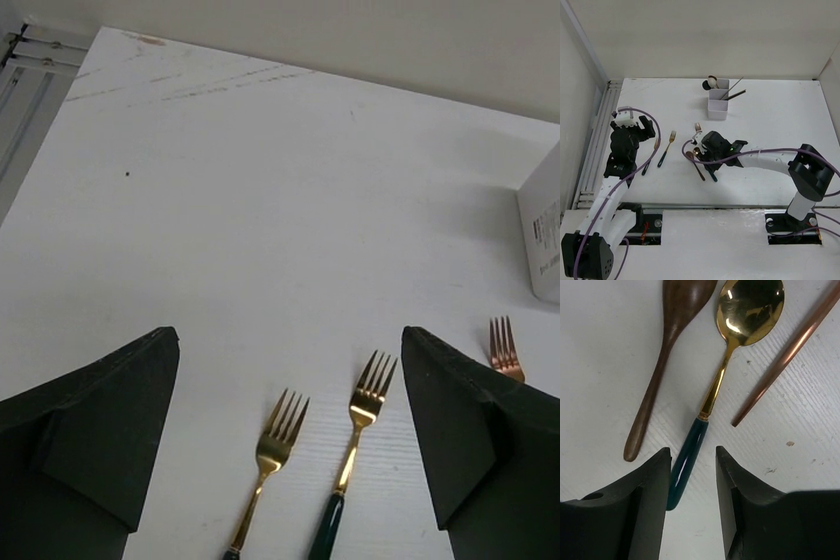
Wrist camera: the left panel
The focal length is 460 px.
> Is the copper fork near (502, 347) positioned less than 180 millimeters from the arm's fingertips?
no
